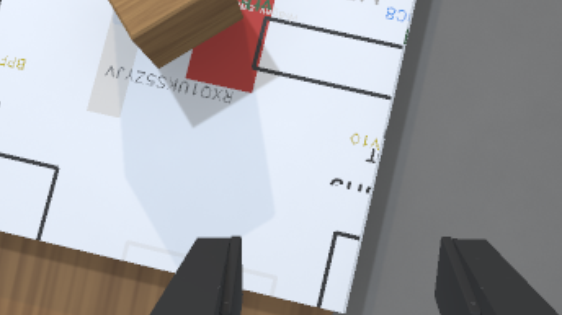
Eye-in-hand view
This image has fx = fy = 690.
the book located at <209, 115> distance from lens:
26.4 cm
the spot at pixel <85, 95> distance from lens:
26.8 cm
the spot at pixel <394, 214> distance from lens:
26.7 cm
